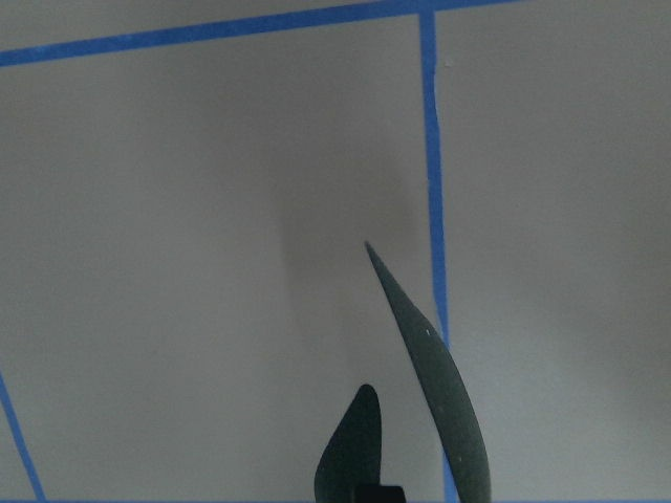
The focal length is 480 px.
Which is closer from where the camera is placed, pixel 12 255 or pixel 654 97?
pixel 654 97

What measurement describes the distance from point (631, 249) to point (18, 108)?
419mm

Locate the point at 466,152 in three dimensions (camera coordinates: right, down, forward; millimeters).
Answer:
(82, -62, 306)

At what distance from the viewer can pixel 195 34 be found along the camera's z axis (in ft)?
0.987

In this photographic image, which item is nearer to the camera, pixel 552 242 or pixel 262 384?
pixel 552 242

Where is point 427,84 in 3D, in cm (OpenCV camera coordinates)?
(5.6, -10.2, 29.6)

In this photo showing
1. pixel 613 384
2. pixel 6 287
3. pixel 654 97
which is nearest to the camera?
pixel 654 97

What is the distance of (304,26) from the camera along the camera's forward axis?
294mm

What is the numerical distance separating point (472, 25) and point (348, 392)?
262 millimetres

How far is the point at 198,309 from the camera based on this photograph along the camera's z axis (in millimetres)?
357

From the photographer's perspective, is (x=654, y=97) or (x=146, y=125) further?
(x=146, y=125)

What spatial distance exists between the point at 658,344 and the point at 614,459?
0.312 feet

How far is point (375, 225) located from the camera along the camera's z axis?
32.6 centimetres

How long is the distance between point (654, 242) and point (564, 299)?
0.215ft

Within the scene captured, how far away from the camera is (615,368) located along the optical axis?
0.337m

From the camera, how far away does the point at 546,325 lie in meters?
0.333

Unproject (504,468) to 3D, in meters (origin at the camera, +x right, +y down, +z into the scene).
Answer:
(0.128, 0.166, 0.366)

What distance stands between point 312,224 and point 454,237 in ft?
0.313

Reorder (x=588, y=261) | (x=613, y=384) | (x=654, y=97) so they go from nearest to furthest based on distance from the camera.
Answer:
(x=654, y=97) → (x=588, y=261) → (x=613, y=384)

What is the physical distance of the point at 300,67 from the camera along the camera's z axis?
0.302 metres

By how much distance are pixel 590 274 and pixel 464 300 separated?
3.28 inches

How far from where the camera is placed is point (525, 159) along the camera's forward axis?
30.4cm

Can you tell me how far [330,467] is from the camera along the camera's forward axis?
17.7cm
